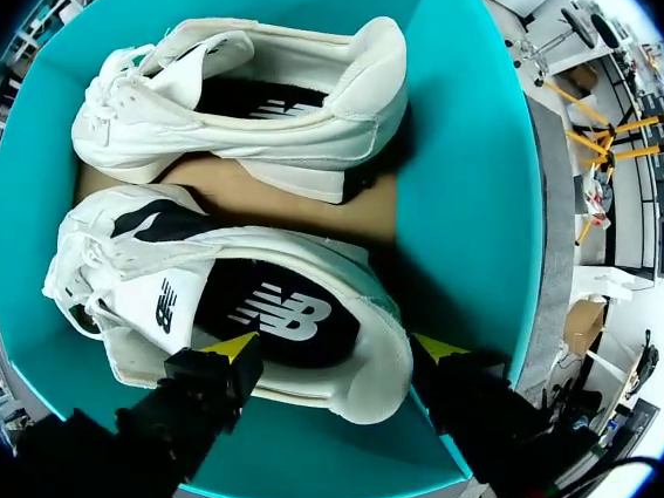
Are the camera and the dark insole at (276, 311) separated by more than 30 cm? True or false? False
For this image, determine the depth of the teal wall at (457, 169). Approximately 10.2 cm
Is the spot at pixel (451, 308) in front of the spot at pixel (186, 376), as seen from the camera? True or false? False
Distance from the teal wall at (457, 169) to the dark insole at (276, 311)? Approximately 12.3 cm
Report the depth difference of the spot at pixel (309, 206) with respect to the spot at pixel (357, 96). Approximately 10.8 cm
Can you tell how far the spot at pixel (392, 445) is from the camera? Approximately 9.6 cm
